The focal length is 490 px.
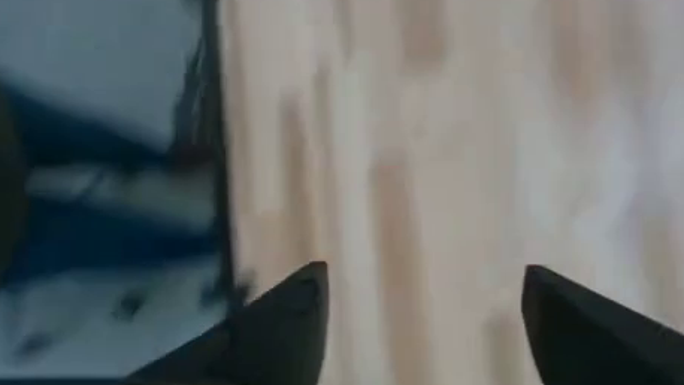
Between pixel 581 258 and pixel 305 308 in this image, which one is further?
pixel 581 258

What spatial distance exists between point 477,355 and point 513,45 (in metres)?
0.285

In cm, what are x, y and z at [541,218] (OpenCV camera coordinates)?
(17.6, 2.3, 41.3)

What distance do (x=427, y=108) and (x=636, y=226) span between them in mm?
211

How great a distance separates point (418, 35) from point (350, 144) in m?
0.126

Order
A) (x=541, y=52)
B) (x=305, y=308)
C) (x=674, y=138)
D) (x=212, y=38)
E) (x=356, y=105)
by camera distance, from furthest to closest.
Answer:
(x=212, y=38)
(x=356, y=105)
(x=541, y=52)
(x=674, y=138)
(x=305, y=308)

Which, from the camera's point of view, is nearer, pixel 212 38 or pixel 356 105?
pixel 356 105

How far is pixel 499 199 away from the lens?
0.426 metres

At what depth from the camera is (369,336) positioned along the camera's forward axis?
44.3 cm

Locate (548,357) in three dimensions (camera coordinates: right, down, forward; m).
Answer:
(0.039, 0.031, 0.088)

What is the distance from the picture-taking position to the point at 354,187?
0.470m

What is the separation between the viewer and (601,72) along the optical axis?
0.415 metres

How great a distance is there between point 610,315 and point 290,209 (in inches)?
16.66

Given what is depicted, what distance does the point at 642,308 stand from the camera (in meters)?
0.377

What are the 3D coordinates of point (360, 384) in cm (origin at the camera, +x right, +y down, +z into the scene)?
(1.8, 17.5, 43.9)

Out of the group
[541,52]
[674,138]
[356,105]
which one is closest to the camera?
[674,138]

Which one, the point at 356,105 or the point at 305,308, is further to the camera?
the point at 356,105

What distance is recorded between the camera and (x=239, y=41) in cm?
53.2

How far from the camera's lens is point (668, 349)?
0.206ft

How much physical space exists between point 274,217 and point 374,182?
10.8cm

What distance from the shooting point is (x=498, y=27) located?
449 mm

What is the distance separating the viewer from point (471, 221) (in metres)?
0.431

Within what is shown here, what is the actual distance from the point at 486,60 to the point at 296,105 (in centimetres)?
19.2
